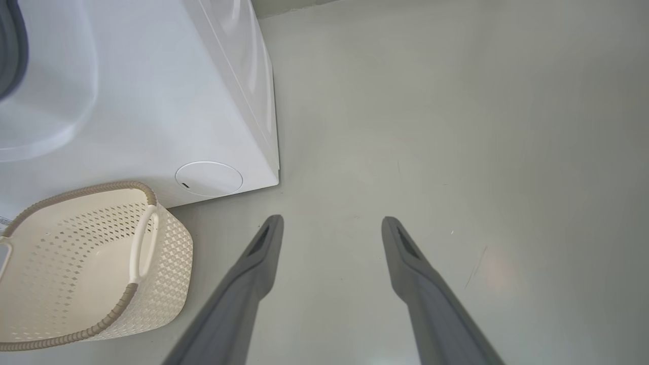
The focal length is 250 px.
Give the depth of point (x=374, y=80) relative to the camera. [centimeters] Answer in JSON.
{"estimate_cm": 58.6}

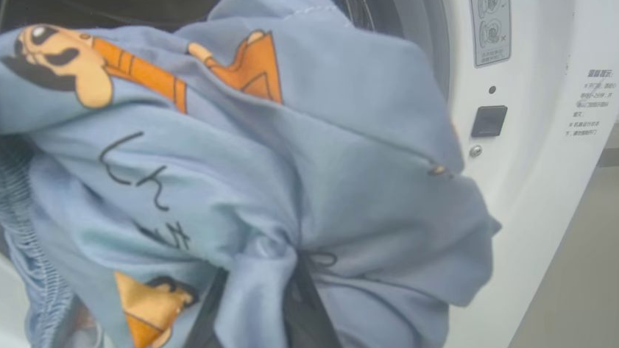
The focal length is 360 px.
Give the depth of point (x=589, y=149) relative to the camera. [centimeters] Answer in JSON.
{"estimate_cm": 26.9}

